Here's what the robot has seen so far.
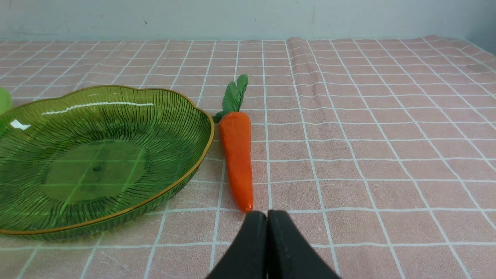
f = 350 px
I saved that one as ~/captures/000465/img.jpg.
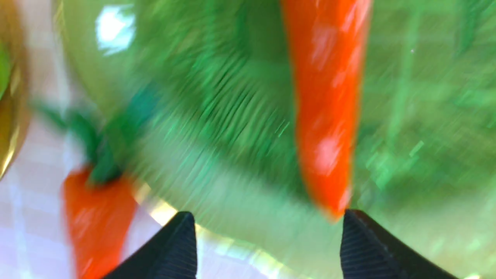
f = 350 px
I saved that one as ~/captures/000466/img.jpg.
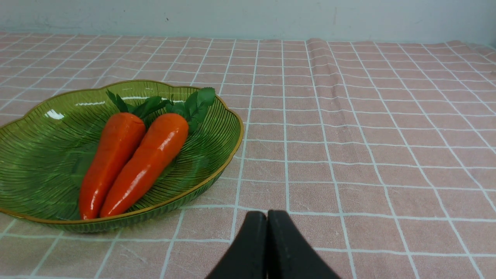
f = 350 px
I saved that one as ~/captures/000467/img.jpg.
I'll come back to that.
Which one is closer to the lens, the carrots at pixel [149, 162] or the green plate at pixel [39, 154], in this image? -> The carrots
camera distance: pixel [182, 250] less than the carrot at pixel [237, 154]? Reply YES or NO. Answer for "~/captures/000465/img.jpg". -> YES
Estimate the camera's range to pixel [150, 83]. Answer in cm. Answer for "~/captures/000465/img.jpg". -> 54.9 cm
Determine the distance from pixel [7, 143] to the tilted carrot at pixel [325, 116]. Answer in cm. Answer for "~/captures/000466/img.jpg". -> 19.4 cm
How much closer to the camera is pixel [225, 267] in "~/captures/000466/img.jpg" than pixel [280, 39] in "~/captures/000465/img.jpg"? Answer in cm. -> 52.7 cm
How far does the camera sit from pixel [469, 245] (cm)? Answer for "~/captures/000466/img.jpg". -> 15.8 cm
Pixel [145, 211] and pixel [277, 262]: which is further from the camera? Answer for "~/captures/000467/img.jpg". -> Pixel [145, 211]
